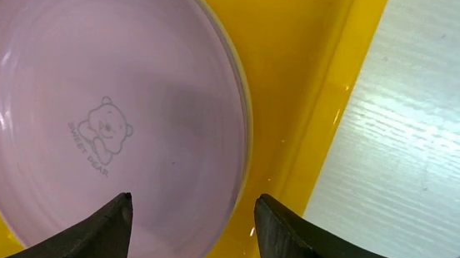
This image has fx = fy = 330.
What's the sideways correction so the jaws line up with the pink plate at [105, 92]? Left by 5.5 cm
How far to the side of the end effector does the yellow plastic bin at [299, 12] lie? Right by 6.1 cm
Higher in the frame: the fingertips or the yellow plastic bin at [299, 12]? The yellow plastic bin at [299, 12]
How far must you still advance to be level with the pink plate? 8.3 cm
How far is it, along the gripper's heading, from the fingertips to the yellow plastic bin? 10.0 cm
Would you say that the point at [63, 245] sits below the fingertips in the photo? Yes
